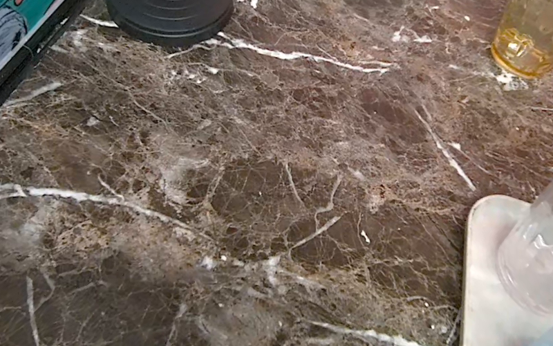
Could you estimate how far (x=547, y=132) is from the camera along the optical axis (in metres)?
0.425

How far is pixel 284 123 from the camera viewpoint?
1.272 ft

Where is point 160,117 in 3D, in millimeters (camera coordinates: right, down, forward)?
(-91, -43, 374)

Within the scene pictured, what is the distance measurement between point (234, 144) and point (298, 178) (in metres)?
0.056

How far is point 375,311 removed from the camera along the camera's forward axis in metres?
0.320

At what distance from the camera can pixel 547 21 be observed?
1.344 feet

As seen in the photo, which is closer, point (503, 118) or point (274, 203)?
point (274, 203)

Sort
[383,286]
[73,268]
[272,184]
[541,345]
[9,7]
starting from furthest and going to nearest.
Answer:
[9,7]
[272,184]
[383,286]
[73,268]
[541,345]

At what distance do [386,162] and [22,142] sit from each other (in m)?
0.275

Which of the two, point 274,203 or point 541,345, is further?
point 274,203

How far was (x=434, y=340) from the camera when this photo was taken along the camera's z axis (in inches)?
12.42

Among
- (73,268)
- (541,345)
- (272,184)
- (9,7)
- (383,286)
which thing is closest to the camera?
(541,345)

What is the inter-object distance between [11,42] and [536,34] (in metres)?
0.494

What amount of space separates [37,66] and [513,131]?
0.415m

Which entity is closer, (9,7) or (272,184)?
(272,184)

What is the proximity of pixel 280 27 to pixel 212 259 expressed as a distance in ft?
0.745

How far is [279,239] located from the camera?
0.337m

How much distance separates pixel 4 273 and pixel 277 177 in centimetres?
18.5

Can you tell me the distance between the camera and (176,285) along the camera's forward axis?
31.2 cm

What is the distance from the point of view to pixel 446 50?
1.519ft

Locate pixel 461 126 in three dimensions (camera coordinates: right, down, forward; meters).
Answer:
(0.169, -0.040, 0.412)

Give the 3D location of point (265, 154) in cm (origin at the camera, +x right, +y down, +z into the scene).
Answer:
(-0.7, -1.5, 37.0)

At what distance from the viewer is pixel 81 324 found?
0.293 m
